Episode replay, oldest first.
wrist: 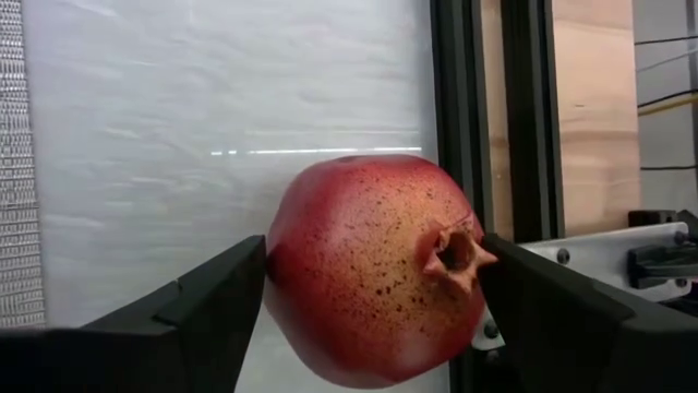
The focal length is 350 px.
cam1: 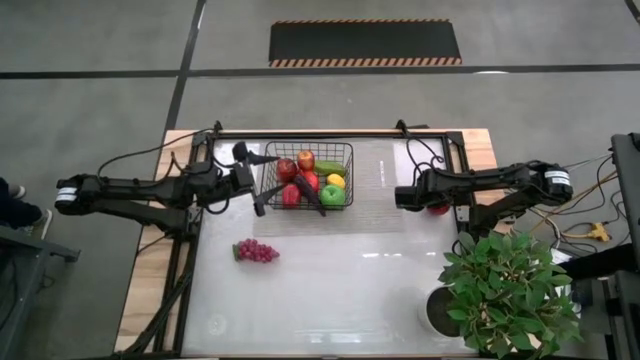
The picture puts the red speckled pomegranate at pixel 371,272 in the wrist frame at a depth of 94 mm.
